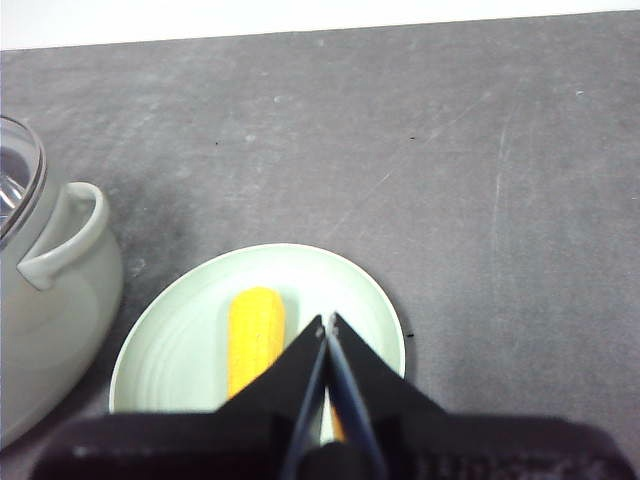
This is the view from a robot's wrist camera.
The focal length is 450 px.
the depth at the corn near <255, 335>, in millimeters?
Roughly 303 mm from the viewpoint.
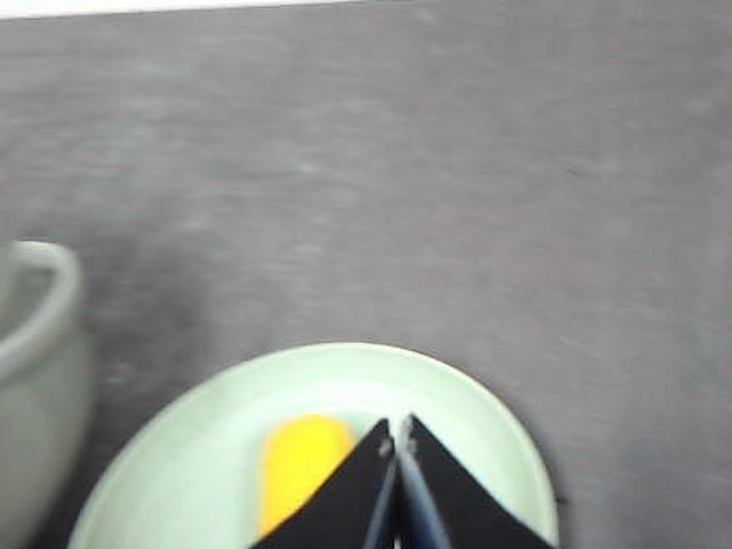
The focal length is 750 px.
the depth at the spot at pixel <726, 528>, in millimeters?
Roughly 308 mm from the viewpoint.
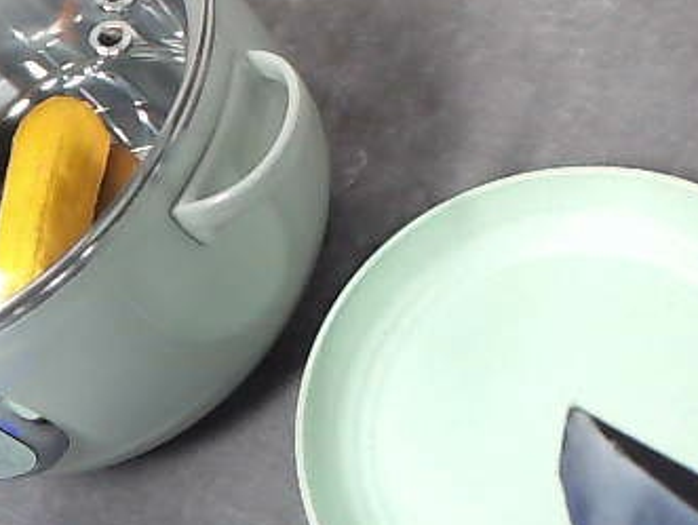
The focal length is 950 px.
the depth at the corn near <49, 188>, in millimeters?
Roughly 408 mm from the viewpoint.
